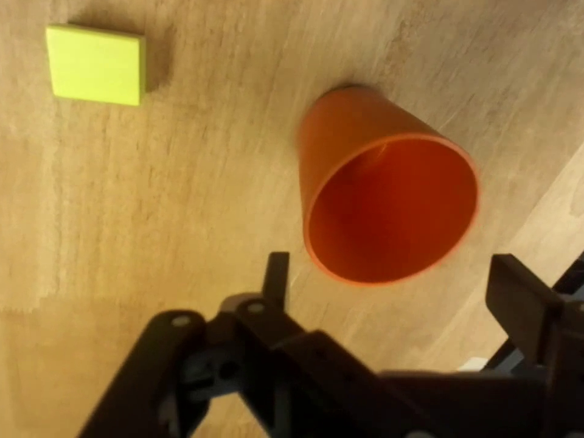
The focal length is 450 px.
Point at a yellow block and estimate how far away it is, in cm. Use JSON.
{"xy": [97, 56], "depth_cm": 18.1}
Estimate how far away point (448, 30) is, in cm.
22.7
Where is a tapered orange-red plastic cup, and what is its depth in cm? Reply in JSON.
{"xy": [389, 177], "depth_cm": 25.1}
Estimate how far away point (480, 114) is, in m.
0.260
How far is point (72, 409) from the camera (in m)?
0.358
